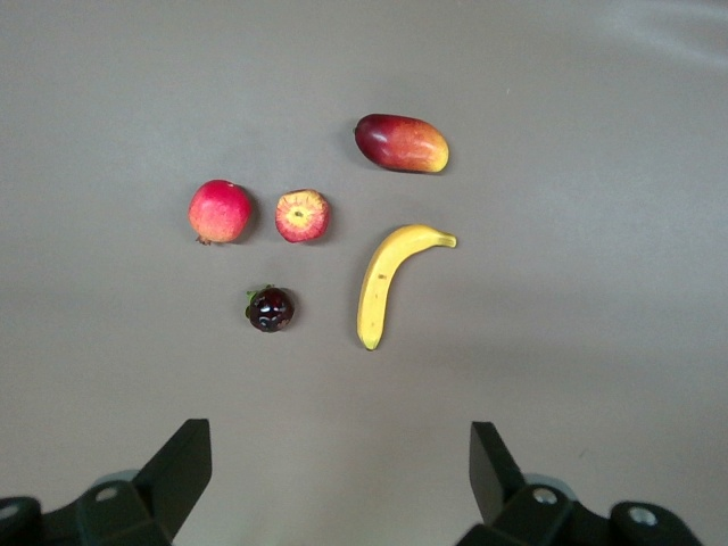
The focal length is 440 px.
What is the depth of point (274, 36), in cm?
57.4
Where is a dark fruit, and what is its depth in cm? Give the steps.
Position in the image: (269, 312)
Endpoints: (247, 316), (293, 302)
Size in the image = √((293 - 247)² + (316 - 302)²) = 48 px
Real size ≈ 6.2 cm
Depth = focal length · real size / size in the image = 440 · 6.2 / 48 = 56.8 cm
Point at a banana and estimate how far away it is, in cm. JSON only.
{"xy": [405, 241], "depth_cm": 57.6}
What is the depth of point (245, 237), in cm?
61.1
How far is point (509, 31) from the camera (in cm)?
56.9
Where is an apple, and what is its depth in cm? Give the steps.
Position in the image: (302, 211)
Endpoints: (275, 215), (329, 215)
Size in the image = 329 - 275 = 54 px
Real size ≈ 6.6 cm
Depth = focal length · real size / size in the image = 440 · 6.6 / 54 = 53.8 cm
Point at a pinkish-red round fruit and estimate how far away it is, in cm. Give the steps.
Position in the image: (218, 213)
Endpoints: (188, 212), (250, 212)
Size in the image = 250 - 188 = 62 px
Real size ≈ 7.5 cm
Depth = focal length · real size / size in the image = 440 · 7.5 / 62 = 53.2 cm
